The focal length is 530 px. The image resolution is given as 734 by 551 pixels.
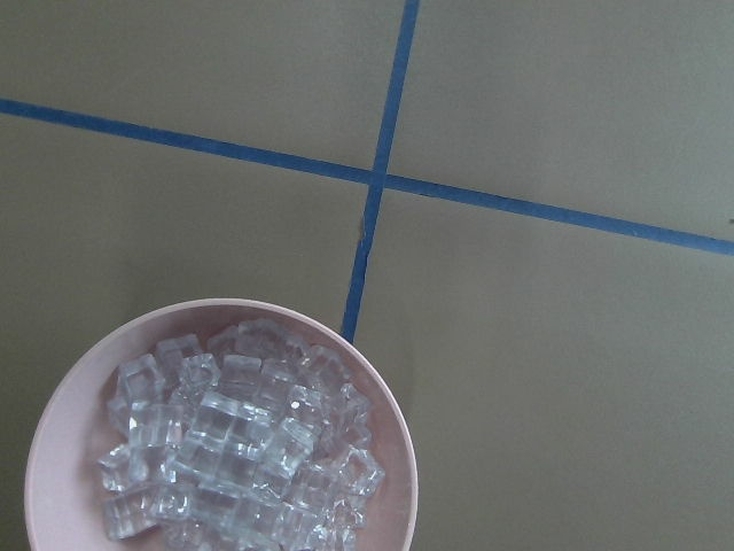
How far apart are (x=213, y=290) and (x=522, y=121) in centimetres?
25.3

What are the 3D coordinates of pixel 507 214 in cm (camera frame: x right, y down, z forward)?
(10.1, -4.3, 38.4)

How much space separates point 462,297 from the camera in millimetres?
381

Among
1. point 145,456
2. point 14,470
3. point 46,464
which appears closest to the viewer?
point 46,464

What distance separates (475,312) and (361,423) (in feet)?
0.38

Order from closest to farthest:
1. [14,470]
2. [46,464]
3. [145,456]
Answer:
[46,464] → [145,456] → [14,470]

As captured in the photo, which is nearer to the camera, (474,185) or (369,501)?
(369,501)

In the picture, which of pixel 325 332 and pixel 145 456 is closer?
pixel 325 332

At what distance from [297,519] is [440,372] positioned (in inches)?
5.35

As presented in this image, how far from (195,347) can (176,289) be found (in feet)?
0.21

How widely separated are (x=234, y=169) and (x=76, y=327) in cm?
15.6

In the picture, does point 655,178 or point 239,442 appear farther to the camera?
point 655,178

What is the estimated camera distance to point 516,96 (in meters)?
0.39

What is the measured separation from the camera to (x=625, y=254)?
0.39 metres

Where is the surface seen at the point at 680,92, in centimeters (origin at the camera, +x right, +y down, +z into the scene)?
(23.2, -13.4, 39.2)

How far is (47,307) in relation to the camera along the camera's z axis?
14.49 inches

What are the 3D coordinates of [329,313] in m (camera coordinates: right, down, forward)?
(-0.027, 0.029, 0.376)

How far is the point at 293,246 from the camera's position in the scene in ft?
1.24

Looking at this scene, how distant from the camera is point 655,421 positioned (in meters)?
0.39

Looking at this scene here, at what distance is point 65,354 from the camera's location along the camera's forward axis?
0.37 meters

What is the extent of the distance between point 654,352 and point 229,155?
0.34 m

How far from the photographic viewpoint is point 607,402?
384mm

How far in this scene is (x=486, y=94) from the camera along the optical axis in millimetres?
386
